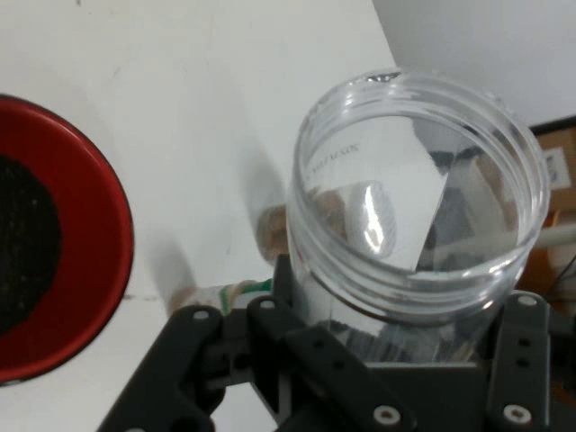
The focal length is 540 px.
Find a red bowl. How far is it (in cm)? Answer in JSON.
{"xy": [98, 262], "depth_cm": 34.8}
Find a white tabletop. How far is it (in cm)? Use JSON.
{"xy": [208, 117], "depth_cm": 50.5}
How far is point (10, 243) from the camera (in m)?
0.32
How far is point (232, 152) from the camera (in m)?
0.52
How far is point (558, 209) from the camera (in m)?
1.33
